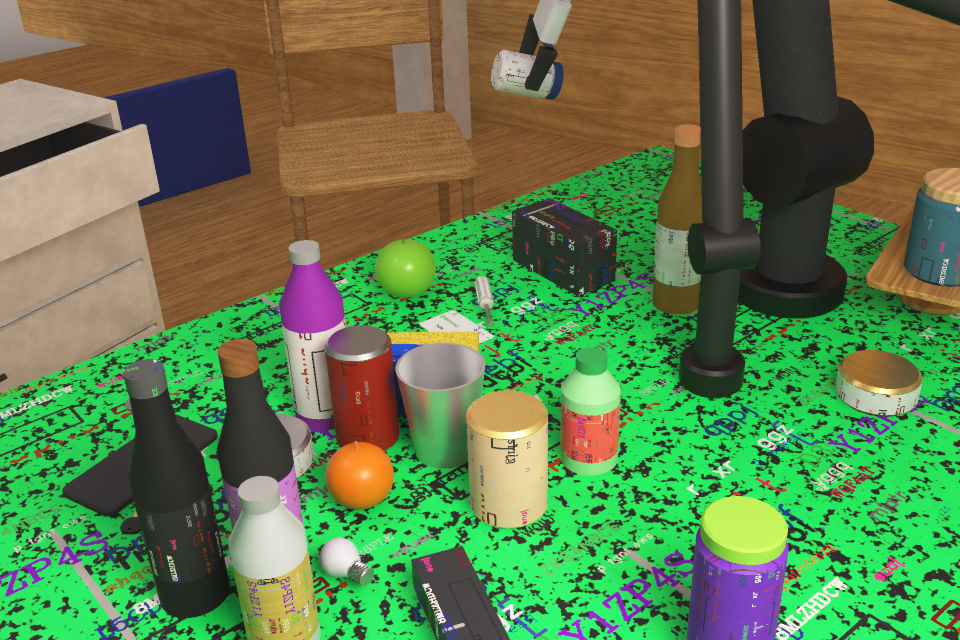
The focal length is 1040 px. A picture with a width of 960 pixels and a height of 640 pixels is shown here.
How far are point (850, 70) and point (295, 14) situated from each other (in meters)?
1.653

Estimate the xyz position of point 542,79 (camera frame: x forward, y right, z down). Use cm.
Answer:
(160.4, 9.6, -37.1)

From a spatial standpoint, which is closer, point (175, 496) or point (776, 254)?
point (175, 496)

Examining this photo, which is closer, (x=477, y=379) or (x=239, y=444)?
(x=239, y=444)

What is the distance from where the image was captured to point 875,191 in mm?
3192

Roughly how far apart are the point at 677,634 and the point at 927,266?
0.574 meters

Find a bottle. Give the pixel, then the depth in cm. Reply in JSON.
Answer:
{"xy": [310, 333], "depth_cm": 104.6}

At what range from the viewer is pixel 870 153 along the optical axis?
1.223 metres

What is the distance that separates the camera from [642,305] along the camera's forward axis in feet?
4.319

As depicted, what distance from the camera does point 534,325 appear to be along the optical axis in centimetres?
128.2

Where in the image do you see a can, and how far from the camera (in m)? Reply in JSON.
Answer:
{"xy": [508, 458], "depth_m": 0.917}

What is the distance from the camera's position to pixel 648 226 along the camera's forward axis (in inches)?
59.74

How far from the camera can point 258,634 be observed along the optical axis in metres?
0.818

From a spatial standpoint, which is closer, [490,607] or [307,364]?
[490,607]

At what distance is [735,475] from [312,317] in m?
0.446

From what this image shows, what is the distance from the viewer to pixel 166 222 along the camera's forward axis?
3220mm

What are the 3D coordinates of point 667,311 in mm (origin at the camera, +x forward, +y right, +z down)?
(1296, 234, -11)

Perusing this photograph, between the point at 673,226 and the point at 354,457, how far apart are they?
0.500 meters

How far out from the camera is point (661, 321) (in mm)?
1280
